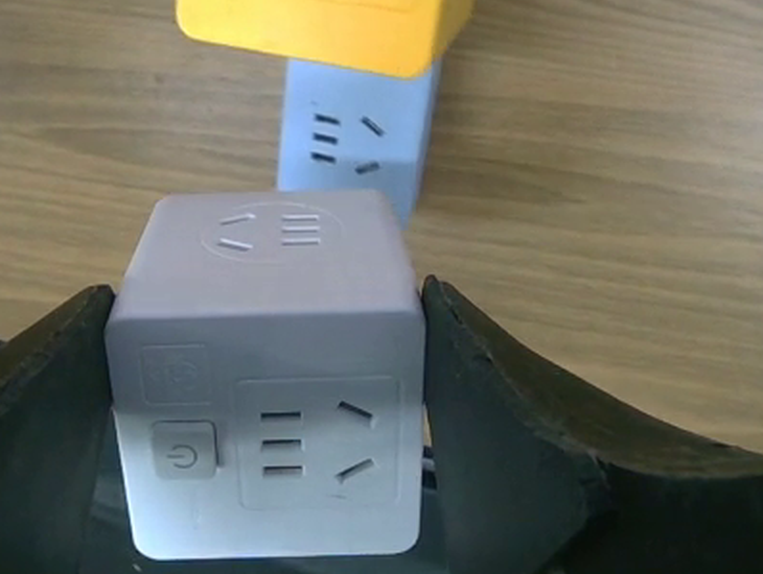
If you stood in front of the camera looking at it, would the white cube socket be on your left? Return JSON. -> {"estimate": "no"}
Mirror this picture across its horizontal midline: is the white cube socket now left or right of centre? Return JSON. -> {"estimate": "left"}
